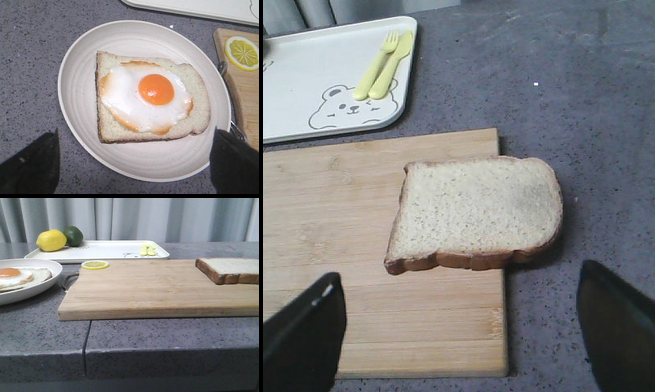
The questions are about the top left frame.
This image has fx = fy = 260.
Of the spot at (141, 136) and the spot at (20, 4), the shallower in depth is the spot at (141, 136).
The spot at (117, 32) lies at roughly 324mm from the camera.
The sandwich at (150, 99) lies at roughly 280mm from the camera.
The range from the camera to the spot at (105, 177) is 254mm.
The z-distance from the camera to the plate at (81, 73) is 294mm.
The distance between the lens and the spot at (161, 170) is 261mm.
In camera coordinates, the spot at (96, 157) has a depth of 238mm.
